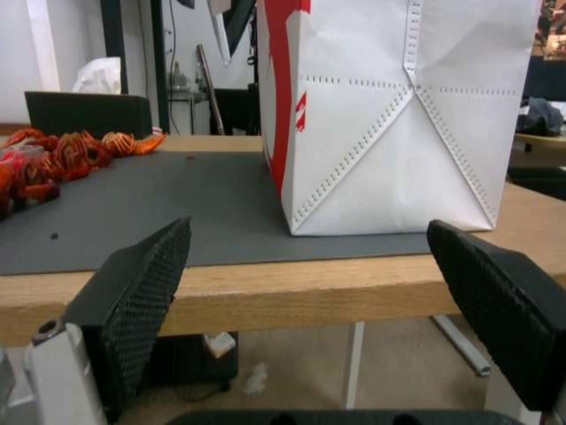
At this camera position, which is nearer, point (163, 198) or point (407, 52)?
point (407, 52)

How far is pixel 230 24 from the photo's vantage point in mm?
1299

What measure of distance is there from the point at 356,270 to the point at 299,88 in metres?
0.109

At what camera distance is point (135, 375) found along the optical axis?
77 mm

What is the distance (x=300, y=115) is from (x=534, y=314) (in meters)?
0.173

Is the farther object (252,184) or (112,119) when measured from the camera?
(112,119)

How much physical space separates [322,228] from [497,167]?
162 millimetres

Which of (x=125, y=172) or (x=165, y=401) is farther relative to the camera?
(x=165, y=401)

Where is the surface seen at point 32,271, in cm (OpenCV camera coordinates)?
(-17.0, 3.0, 19.3)

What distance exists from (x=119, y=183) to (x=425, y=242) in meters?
0.362

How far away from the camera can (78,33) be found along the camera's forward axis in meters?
0.797

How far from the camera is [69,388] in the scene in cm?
6.0

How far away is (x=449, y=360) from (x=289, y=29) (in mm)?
1537

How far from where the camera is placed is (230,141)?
706mm

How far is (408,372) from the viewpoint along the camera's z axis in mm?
1296

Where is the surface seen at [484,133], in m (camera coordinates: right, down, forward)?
(0.171, -0.051, 0.242)

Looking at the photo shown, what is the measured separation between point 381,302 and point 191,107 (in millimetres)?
1888

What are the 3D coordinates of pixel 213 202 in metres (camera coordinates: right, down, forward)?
(-0.078, -0.009, 0.316)

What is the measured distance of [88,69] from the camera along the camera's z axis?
2.253 feet

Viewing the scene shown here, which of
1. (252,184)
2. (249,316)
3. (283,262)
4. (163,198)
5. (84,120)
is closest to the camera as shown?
(249,316)

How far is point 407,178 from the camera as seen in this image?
0.243m

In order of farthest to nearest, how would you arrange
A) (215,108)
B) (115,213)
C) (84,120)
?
1. (215,108)
2. (84,120)
3. (115,213)

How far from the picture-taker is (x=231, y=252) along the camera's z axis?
220mm
